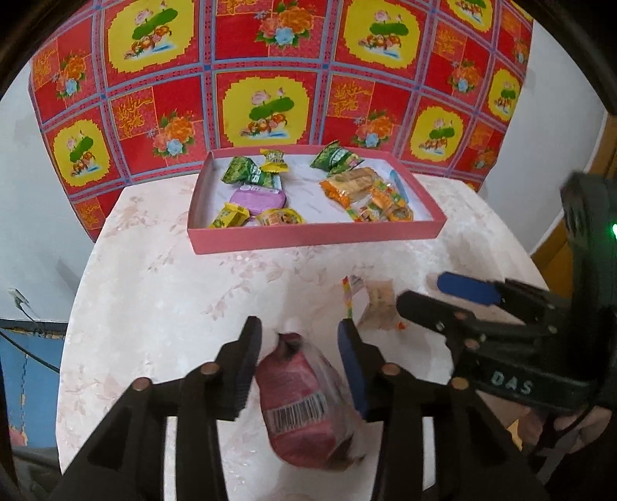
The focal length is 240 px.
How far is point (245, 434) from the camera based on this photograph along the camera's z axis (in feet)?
0.405

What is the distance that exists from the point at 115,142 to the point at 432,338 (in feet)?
1.476

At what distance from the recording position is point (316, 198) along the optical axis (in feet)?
0.927

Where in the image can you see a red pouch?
(301, 401)

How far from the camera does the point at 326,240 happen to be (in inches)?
8.97

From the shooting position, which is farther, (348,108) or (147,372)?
(348,108)

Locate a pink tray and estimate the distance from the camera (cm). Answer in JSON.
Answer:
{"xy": [316, 237], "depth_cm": 22.2}

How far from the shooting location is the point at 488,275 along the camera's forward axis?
0.231 meters

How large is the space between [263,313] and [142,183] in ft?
0.934

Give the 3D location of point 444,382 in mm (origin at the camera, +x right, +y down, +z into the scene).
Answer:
(122, 100, 152)

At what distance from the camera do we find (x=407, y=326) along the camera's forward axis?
18.4 centimetres

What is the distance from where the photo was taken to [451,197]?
0.332 meters

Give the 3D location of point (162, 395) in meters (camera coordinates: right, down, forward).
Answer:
(-0.047, 0.047, 0.063)

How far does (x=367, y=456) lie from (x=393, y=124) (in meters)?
0.411

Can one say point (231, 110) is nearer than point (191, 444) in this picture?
No

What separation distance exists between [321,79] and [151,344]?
34.9cm

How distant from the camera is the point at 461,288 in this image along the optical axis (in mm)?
160

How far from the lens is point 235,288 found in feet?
0.637

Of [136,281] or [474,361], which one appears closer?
[474,361]
